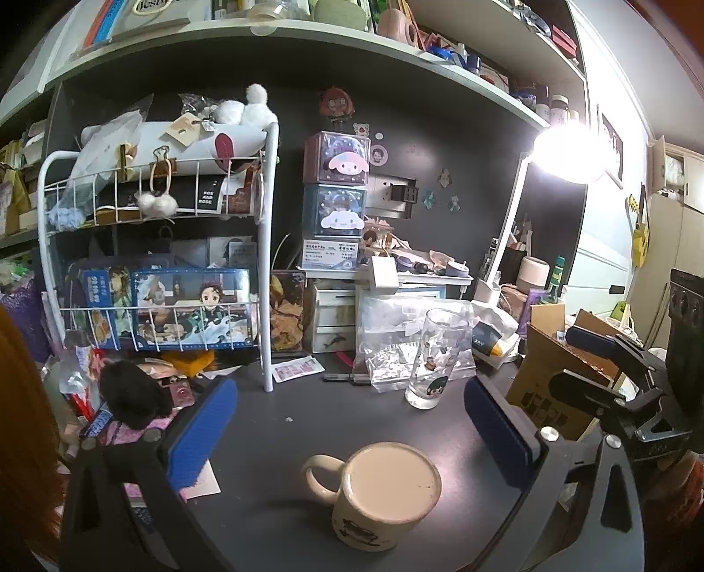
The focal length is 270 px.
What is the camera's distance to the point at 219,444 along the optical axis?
0.876 feet

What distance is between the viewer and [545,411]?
289mm

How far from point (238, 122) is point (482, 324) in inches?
21.58

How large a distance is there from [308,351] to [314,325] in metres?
0.056

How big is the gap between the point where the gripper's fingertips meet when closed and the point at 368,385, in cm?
31.0

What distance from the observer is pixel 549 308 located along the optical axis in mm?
361

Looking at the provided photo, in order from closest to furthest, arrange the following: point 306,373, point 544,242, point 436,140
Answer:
point 306,373 < point 436,140 < point 544,242

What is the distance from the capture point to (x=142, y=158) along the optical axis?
21.0 centimetres

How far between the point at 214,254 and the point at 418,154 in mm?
511

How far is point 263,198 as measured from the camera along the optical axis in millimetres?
270

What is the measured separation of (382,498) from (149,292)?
14.15 inches

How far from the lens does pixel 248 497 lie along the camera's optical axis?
21.2 centimetres

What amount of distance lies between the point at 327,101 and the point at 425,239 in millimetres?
406

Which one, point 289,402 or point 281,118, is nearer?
point 289,402

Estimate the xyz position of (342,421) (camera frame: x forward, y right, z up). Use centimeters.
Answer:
(34.2, -1.1, -16.9)

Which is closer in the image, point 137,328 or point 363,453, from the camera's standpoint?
point 363,453

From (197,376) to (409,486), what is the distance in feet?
1.163

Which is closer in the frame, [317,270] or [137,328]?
[137,328]

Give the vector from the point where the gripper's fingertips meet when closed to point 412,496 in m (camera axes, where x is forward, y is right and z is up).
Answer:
(0.026, 0.046, -0.113)

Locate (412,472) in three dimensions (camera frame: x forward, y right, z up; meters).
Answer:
(0.179, 0.050, -0.140)

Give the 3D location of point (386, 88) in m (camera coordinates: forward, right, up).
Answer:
(0.414, 0.071, 0.414)

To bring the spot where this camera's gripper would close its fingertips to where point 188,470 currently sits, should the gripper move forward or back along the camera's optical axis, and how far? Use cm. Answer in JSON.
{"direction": "back", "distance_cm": 6.9}

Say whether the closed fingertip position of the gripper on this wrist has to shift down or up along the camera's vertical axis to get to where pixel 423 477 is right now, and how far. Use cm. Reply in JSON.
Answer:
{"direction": "down", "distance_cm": 10.8}

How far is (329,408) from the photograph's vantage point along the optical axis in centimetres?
36.3

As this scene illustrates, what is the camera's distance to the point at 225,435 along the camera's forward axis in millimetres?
282

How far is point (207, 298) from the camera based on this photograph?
1.088 ft

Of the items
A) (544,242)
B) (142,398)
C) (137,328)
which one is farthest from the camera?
(544,242)
